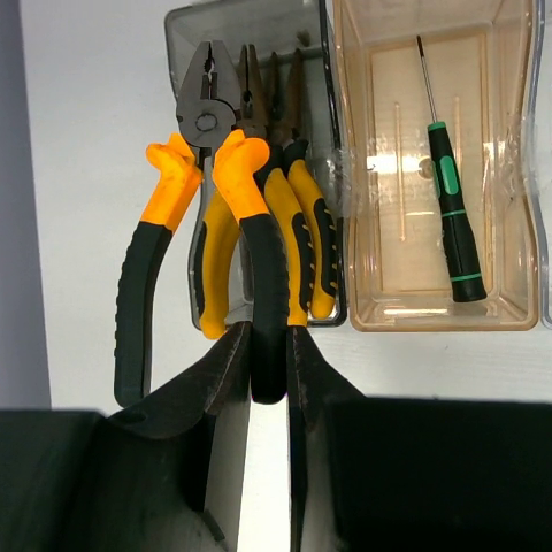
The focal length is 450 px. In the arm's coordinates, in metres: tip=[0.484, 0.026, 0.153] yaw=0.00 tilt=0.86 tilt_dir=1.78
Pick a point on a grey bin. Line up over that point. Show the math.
Grey bin: at (255, 21)
Where the gripper would land: (303, 314)
Offset right in the picture ≈ -0.030 m
Offset up in the picture ≈ 0.147 m
Picture right, in the arm's axes = (cos(yaw), sin(yaw)) = (cos(0.00), sin(0.00)) = (1.000, 0.000)
Picture up, in the arm's axes = (-sin(yaw), cos(yaw)) = (0.000, 1.000)
Move = offset right * picture right + offset up * picture up = -0.030 * (1.000, 0.000) + 0.147 * (0.000, 1.000) = (-0.030, 0.147) m
New position = tip + move = (0.484, 0.026) + (-0.030, 0.147) = (0.454, 0.173) m
Length of the move = sqrt((-0.030)^2 + 0.147^2) = 0.150 m
Lined up before moving (within 0.02 m)? 0.150 >= 0.02, so no
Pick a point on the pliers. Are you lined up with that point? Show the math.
Pliers: at (263, 270)
Where the gripper would land: (303, 314)
Offset right in the picture ≈ 0.003 m
Offset up in the picture ≈ 0.021 m
Picture right, in the arm's axes = (cos(yaw), sin(yaw)) = (cos(0.00), sin(0.00)) = (1.000, 0.000)
Picture up, in the arm's axes = (-sin(yaw), cos(yaw)) = (0.000, 1.000)
Move = offset right * picture right + offset up * picture up = 0.003 * (1.000, 0.000) + 0.021 * (0.000, 1.000) = (0.003, 0.021) m
New position = tip + move = (0.484, 0.026) + (0.003, 0.021) = (0.487, 0.047) m
Length of the move = sqrt(0.003^2 + 0.021^2) = 0.021 m
Lined up (within 0.02 m)? 0.021 >= 0.02, so no
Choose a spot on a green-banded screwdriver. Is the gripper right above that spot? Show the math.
Green-banded screwdriver: at (452, 220)
Where the gripper would land: (303, 314)
Offset right in the picture ≈ 0.070 m
Offset up in the picture ≈ 0.046 m
Picture right, in the arm's axes = (cos(yaw), sin(yaw)) = (cos(0.00), sin(0.00)) = (1.000, 0.000)
Picture up, in the arm's axes = (-sin(yaw), cos(yaw)) = (0.000, 1.000)
Move = offset right * picture right + offset up * picture up = 0.070 * (1.000, 0.000) + 0.046 * (0.000, 1.000) = (0.070, 0.046) m
New position = tip + move = (0.484, 0.026) + (0.070, 0.046) = (0.554, 0.072) m
Length of the move = sqrt(0.070^2 + 0.046^2) = 0.084 m
Lined up (within 0.02 m)? 0.084 >= 0.02, so no
